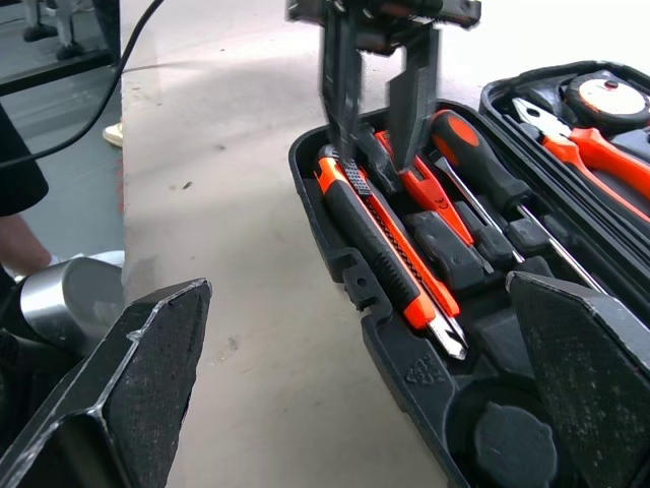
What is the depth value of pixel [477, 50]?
Roughly 14in.
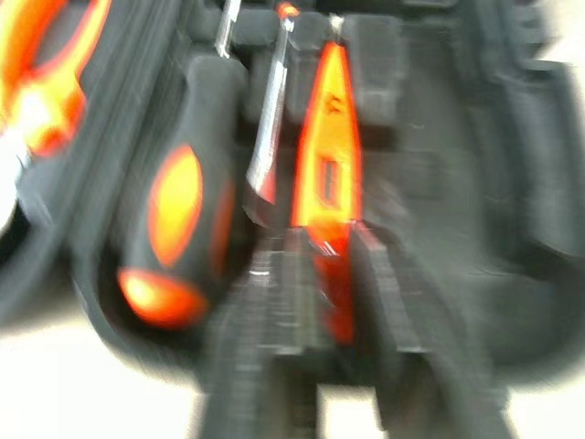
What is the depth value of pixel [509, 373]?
Roughly 4in.
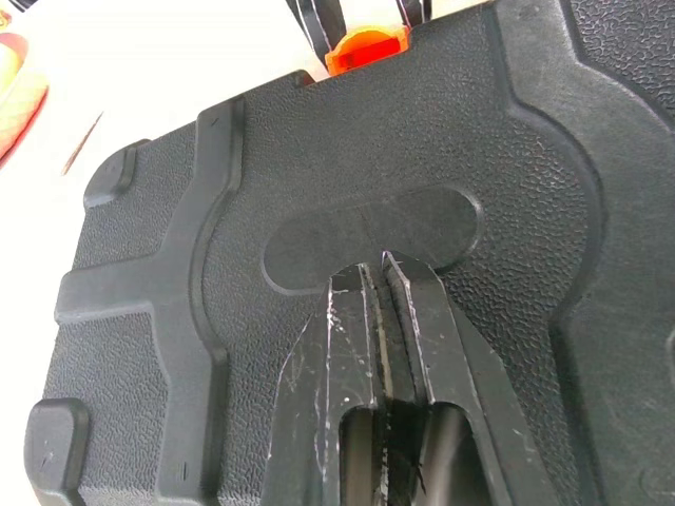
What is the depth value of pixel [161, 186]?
Roughly 6in.
